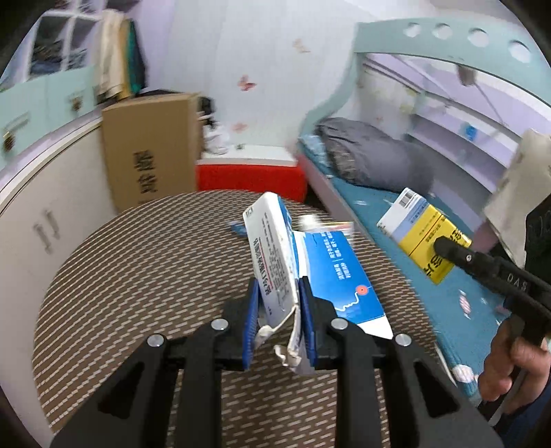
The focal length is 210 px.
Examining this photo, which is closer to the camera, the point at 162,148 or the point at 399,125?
the point at 162,148

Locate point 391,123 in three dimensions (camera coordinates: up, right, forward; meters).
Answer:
(1.040, 1.107, 1.651)

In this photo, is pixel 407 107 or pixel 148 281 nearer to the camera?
pixel 148 281

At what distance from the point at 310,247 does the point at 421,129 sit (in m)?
2.239

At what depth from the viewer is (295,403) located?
15.2cm

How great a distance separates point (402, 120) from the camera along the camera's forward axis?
164.5 centimetres

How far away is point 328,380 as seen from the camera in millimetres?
174

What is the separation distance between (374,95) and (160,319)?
205.1cm

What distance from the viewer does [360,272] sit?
0.450 feet

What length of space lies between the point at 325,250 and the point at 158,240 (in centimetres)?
24.6

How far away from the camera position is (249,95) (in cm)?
131.5

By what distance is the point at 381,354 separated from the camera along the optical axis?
0.208 ft

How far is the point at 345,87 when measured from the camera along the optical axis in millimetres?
1366

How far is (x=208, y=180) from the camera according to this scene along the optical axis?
130.3cm

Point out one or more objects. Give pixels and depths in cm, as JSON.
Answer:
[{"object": "round dotted table", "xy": [138, 269], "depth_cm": 23.4}, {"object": "small blue wrapper", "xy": [238, 227], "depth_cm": 31.6}, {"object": "bed", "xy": [376, 200], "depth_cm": 114.2}, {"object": "cardboard box", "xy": [152, 145], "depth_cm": 75.4}, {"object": "red step", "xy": [251, 179], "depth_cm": 138.9}]

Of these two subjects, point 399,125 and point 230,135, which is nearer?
point 230,135

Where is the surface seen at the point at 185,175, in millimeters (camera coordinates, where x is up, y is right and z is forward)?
(258, -433, 917)

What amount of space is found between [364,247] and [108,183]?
112.3 centimetres
